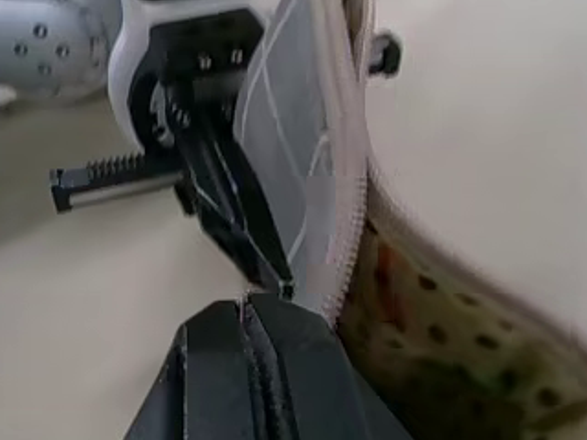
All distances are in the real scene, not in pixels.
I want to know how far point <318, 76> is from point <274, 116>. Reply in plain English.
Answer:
distance from point <318, 76> to point <274, 116> is roughly 36 mm
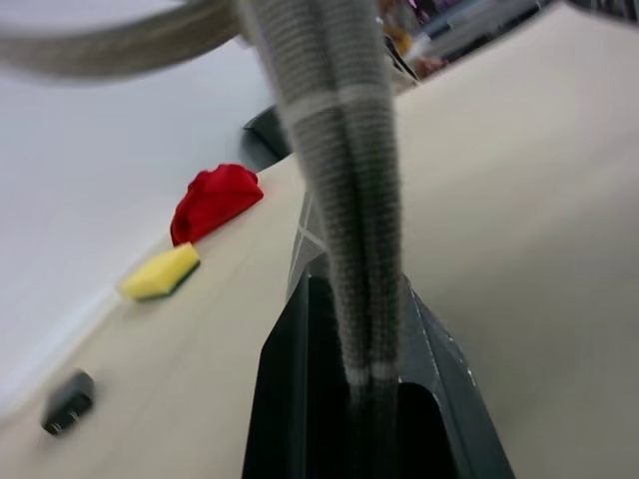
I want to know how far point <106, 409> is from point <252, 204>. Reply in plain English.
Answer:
distance from point <106, 409> to point <252, 204> is roughly 394 mm
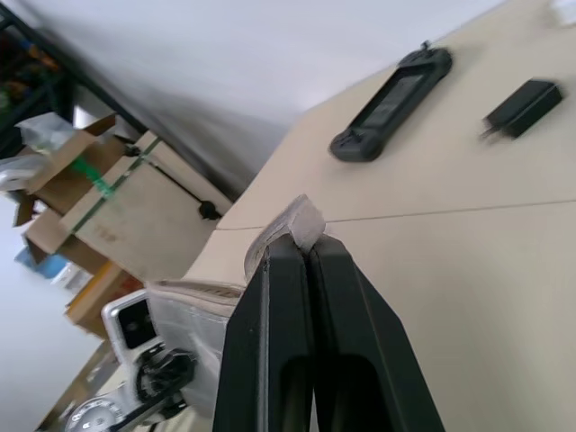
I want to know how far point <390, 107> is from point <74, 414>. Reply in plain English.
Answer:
distance from point <390, 107> to point <74, 414> is roughly 526 mm
